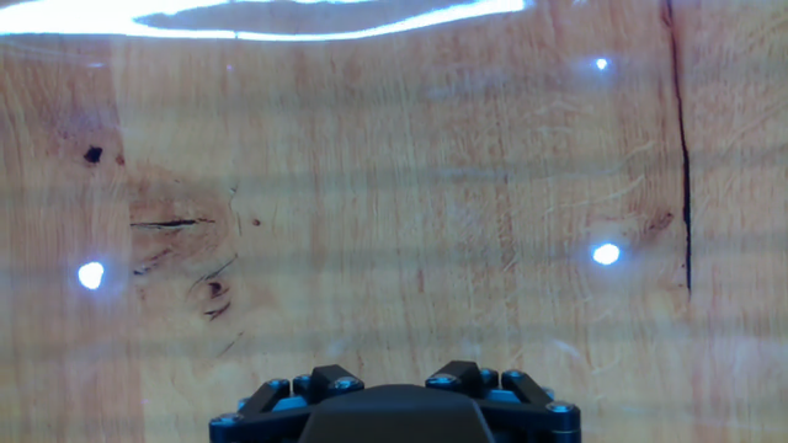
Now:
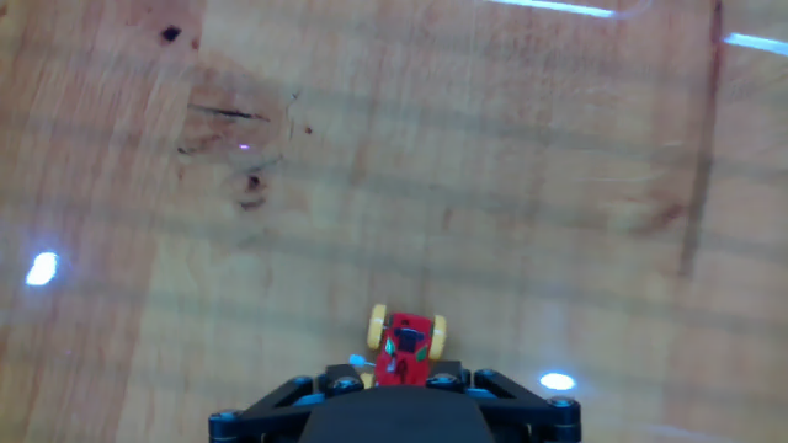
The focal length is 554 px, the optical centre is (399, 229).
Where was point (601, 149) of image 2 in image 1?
[567, 171]
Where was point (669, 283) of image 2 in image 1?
[669, 297]
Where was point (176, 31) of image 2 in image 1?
[98, 150]
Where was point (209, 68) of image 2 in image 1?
[141, 181]
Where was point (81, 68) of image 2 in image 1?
[18, 212]
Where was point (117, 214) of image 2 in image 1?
[92, 350]
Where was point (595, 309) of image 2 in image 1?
[595, 340]
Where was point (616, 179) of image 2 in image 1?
[589, 199]
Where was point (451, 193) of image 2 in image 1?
[418, 254]
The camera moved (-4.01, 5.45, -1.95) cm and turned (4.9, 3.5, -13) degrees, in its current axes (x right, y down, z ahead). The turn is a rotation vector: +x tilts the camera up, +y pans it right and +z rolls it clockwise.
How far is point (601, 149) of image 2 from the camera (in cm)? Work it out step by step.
Match in image 1: (567, 171)
Lens distortion: small
Without the rotation = (567, 171) rotated by (-4.9, -3.5, 13) degrees = (534, 253)
Parallax in y = 253 - 149 = 104 px
Pixels from centre = 253 - 229 = 24 px
Depth = (focal length · move down - pixels from centre · move ahead) / parallax = (554 · 5.45 - 24 · (-1.95)) / 104 = (3019.3 - (-46.8)) / 104 = 3066.1 / 104 = 29.5 cm
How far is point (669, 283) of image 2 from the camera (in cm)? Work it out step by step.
Match in image 1: (669, 297)
Lens distortion: small
Without the rotation = (669, 297) rotated by (-4.9, -3.5, 13) degrees = (606, 398)
Parallax in y = 398 - 283 = 115 px
Pixels from centre = 398 - 229 = 169 px
Depth = (focal length · move down - pixels from centre · move ahead) / parallax = (554 · 5.45 - 169 · (-1.95)) / 115 = (3019.3 - (-329.55)) / 115 = 3348.85 / 115 = 29.1 cm
